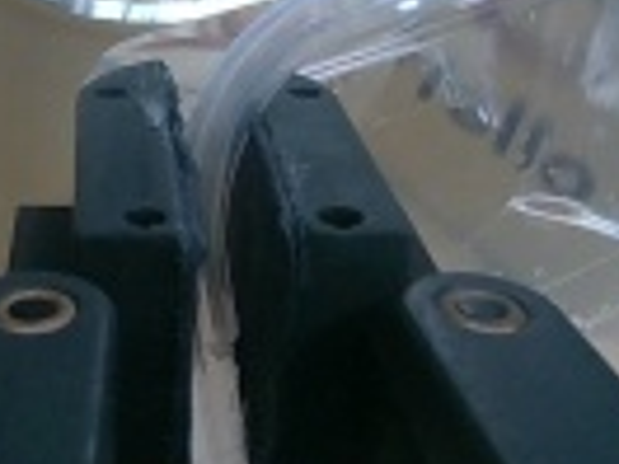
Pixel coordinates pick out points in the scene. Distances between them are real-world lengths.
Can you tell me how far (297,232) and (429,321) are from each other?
0.50 inches

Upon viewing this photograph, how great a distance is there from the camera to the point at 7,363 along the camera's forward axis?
6.6cm

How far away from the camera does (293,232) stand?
83mm

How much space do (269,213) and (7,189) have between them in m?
0.164

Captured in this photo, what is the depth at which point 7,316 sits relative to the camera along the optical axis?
7.1 cm

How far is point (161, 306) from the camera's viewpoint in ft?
0.268

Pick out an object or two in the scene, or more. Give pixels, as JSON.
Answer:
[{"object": "clear plastic container", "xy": [616, 91]}]

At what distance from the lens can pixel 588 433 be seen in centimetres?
6.7

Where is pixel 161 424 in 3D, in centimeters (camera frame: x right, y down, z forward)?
(-1.2, 1.6, 8.5)

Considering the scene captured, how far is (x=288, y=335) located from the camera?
0.083 m

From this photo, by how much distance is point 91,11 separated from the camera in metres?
0.180

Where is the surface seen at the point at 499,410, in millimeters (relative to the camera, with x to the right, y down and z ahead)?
(11, 11, 67)

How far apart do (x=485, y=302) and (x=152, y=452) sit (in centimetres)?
2.9

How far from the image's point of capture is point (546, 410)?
0.223 ft
